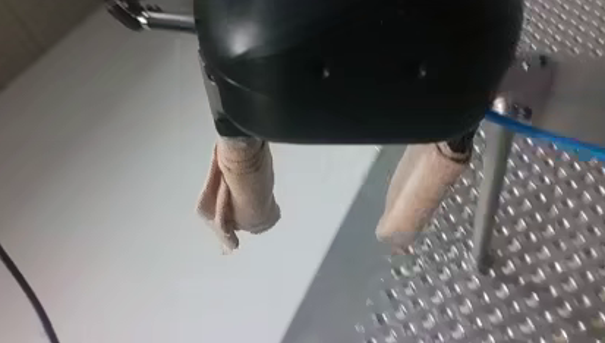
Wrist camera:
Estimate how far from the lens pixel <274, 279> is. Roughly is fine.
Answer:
Depth: 36 cm.
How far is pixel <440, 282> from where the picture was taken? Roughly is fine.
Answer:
Close to 33 cm.
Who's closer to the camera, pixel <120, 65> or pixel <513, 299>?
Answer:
Pixel <513, 299> is closer to the camera.
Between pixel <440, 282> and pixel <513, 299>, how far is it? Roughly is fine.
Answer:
About 5 cm, straight-line.
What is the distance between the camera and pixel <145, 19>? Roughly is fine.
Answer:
Around 77 cm.
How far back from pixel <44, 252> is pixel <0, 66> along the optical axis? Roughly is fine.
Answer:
Pixel <0, 66> is 89 cm farther back.
